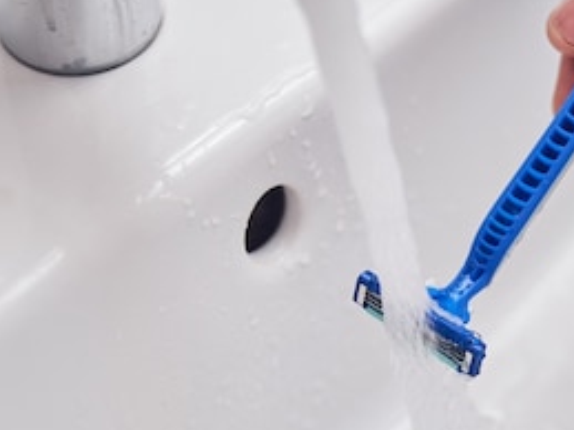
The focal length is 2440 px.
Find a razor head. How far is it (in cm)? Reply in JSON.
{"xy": [435, 329], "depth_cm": 66.3}
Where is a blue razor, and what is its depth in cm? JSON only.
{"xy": [524, 196], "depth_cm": 65.7}
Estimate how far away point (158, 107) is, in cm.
67.8
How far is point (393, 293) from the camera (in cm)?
66.5
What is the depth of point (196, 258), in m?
0.674
